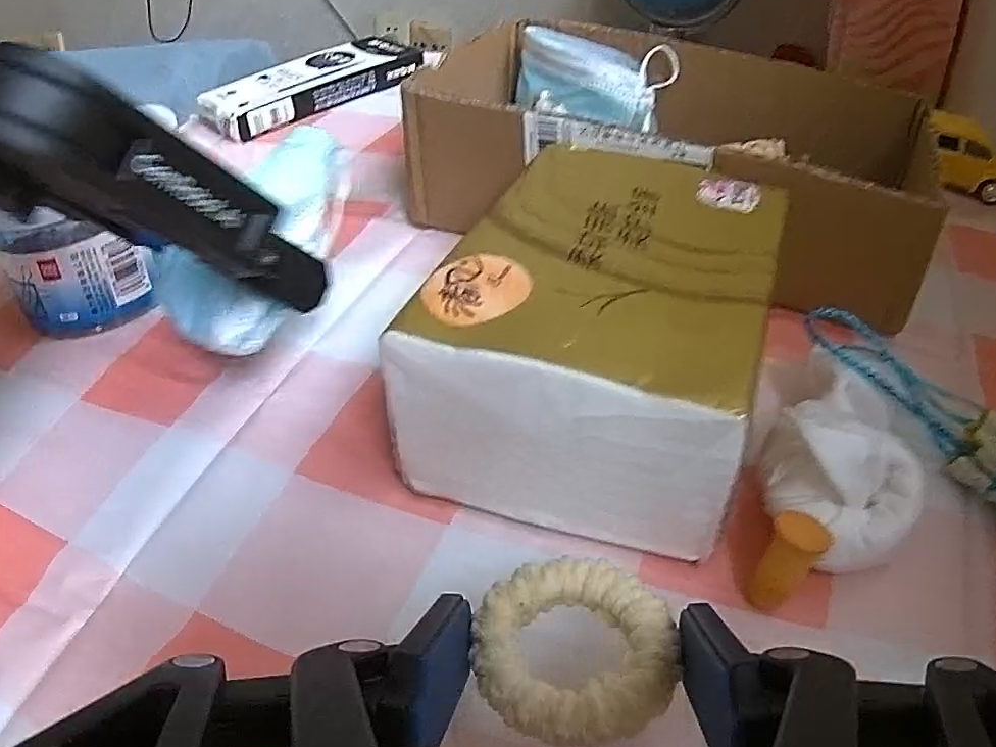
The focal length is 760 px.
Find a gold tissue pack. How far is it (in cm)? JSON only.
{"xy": [584, 352], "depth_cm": 18.3}
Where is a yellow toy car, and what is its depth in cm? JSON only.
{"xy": [970, 153], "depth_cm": 39.7}
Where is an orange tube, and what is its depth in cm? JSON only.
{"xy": [782, 562], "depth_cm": 18.8}
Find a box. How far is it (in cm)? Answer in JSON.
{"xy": [867, 242], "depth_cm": 26.8}
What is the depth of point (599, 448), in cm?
19.0
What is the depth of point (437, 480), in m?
0.217
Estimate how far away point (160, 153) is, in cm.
12.7
